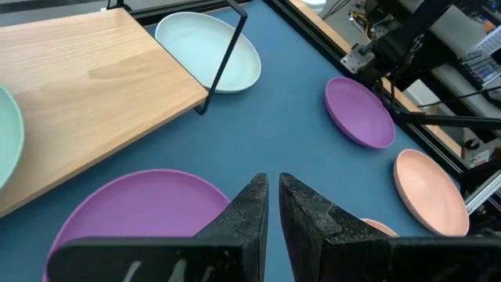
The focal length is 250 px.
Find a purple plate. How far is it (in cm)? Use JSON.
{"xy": [358, 113], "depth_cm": 59.2}
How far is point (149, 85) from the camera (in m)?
0.332
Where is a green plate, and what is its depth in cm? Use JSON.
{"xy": [11, 117], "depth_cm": 23.2}
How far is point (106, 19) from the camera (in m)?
0.356
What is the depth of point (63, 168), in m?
0.240
